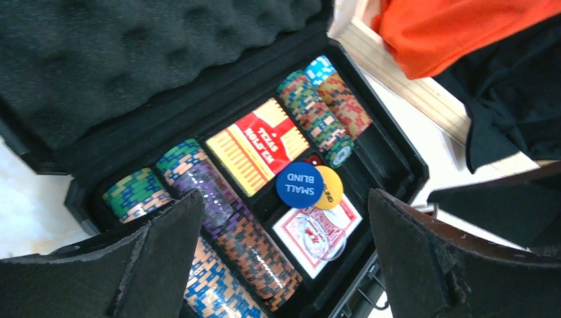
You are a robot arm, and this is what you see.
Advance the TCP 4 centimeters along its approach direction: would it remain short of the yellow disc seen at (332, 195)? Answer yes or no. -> yes
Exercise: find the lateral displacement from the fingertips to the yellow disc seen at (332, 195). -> 5 centimeters right
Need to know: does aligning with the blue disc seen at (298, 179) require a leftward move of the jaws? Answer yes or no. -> no
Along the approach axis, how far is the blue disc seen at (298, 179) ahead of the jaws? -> approx. 9 centimeters
